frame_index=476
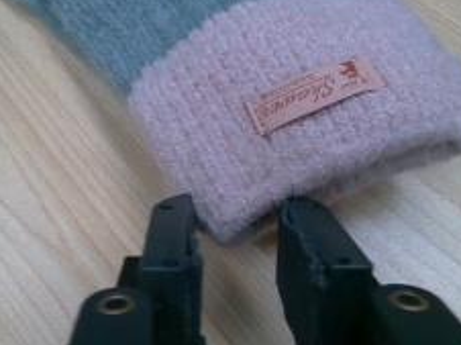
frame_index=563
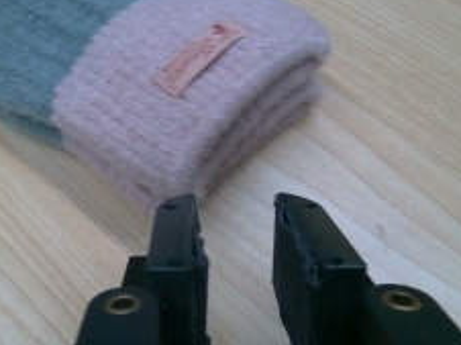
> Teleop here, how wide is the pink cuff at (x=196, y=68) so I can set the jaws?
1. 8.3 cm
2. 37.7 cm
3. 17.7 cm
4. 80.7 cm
1.
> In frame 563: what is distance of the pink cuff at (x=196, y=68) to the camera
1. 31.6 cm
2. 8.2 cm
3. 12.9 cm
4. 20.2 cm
3.
